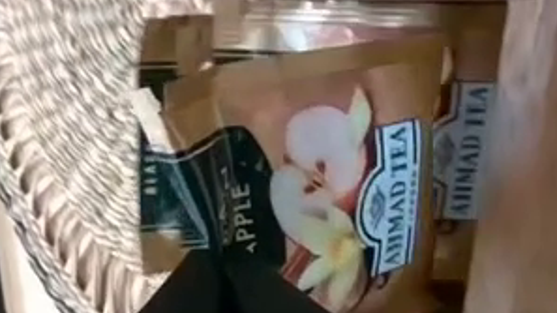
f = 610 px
Depth-wise, the point at [87, 87] or the cream apple sachet at [342, 186]: which comes first?
1) the cream apple sachet at [342, 186]
2) the point at [87, 87]
1
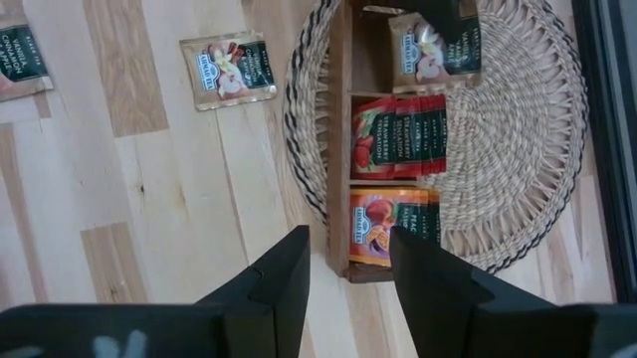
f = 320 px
Depth-wise, the point at [315, 60] or the cream sachet at [436, 44]: which comes first?
1) the point at [315, 60]
2) the cream sachet at [436, 44]
2
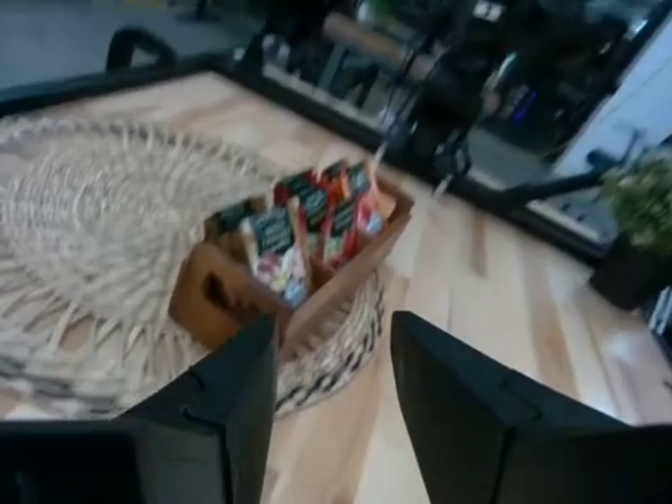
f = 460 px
Depth-wise, the point at [13, 31] or the tray at [219, 297]: which comes first?
1) the point at [13, 31]
2) the tray at [219, 297]
2
